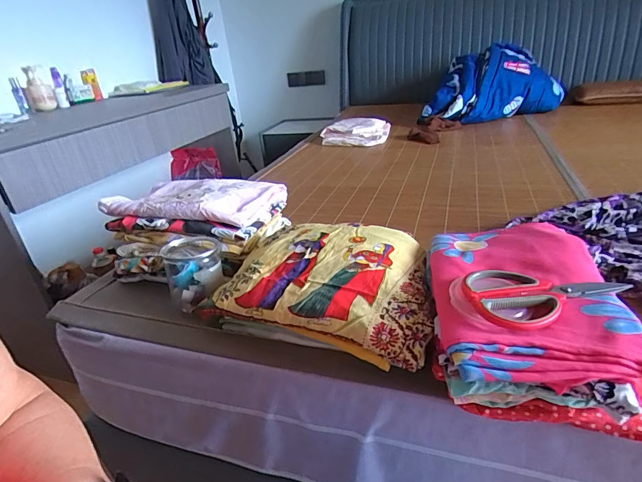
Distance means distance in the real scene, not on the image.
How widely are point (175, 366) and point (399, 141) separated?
1.265 m

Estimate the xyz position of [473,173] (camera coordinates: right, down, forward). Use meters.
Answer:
(0.413, -0.184, 1.053)

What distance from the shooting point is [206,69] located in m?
2.277

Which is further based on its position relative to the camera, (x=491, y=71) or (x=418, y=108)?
(x=418, y=108)

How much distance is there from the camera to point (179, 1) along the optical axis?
2222 mm

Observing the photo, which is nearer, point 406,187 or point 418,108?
point 406,187

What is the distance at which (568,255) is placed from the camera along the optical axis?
48.8cm

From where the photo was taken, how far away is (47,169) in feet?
3.754

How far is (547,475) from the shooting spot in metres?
0.423

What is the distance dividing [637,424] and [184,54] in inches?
98.88

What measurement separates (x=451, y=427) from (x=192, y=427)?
390mm

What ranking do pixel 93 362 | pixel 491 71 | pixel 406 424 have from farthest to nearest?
pixel 491 71, pixel 93 362, pixel 406 424

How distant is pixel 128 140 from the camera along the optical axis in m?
1.415

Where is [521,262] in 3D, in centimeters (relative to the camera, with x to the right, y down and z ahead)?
(25.4, 2.7, 49.3)

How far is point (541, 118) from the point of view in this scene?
171.3 centimetres

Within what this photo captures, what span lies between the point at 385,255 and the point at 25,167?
1089mm

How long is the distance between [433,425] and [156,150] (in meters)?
1.434

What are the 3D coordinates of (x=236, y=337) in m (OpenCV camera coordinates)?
(-0.120, 0.137, 0.551)

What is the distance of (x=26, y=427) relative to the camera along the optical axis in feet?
0.903

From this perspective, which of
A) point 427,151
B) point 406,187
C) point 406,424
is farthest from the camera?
point 427,151

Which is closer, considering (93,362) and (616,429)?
(616,429)

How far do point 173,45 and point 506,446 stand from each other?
2.476 meters

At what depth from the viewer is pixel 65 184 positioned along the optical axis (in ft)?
3.869
